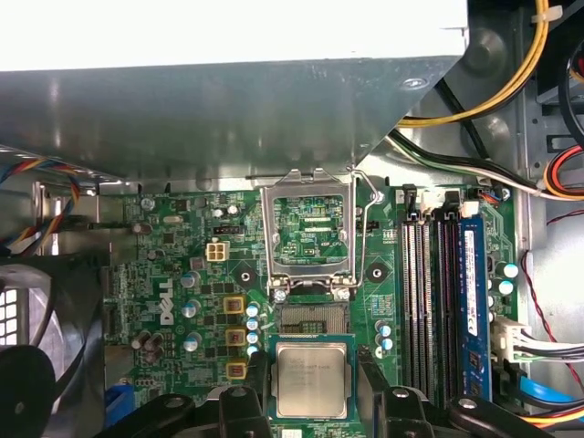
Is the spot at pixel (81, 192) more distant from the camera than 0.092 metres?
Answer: yes
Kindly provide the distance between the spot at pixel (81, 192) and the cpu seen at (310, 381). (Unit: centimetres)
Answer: The distance is about 16.4 centimetres.
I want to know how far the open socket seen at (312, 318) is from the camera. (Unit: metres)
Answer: Close to 0.205 metres.
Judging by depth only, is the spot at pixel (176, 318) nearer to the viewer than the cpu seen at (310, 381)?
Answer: no
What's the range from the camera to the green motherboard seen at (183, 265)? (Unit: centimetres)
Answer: 20.9 centimetres from the camera.
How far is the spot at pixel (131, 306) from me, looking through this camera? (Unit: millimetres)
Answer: 208 millimetres, roughly.
